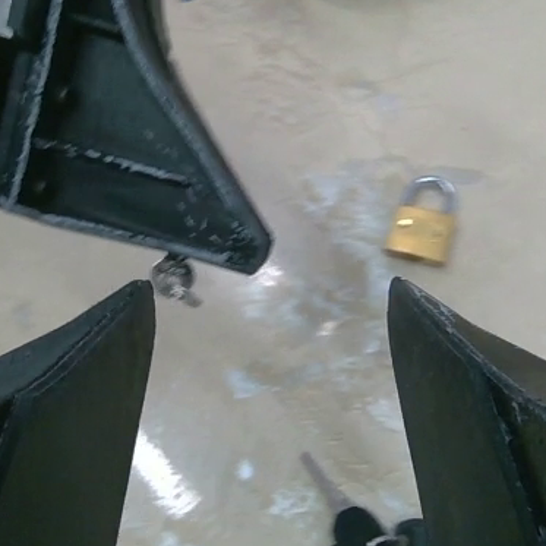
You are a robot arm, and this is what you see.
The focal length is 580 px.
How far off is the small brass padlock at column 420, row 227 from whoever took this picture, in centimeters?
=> Somewhere near 34.8 centimeters.
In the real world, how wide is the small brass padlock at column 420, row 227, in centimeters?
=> About 3.7 centimeters, judging by the image.
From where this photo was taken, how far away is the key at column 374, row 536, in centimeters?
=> The camera is 28.6 centimeters from the key at column 374, row 536.
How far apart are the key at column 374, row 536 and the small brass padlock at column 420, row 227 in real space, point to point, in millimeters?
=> I'd say 171 millimeters.
